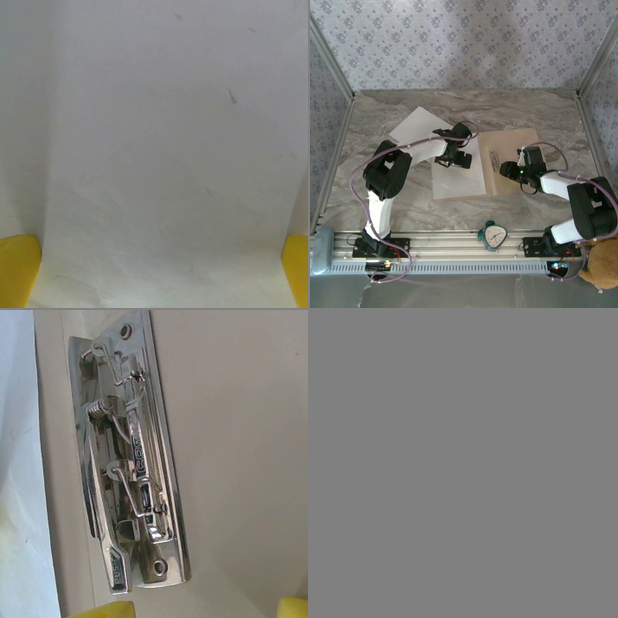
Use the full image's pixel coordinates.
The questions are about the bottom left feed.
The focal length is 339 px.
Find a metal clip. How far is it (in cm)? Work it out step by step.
Position in the image: (130, 453)
Endpoints: (104, 331), (146, 587)
Span in the image = √((146 - 104)² + (587 - 331)²) = 259 px
Physical span ≈ 10.1 cm
Depth = focal length × physical span / span in the image = 339 × 10.1 / 259 = 13.2 cm
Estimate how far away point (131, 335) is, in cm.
12.6
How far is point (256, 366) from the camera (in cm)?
9.9
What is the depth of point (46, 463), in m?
0.162
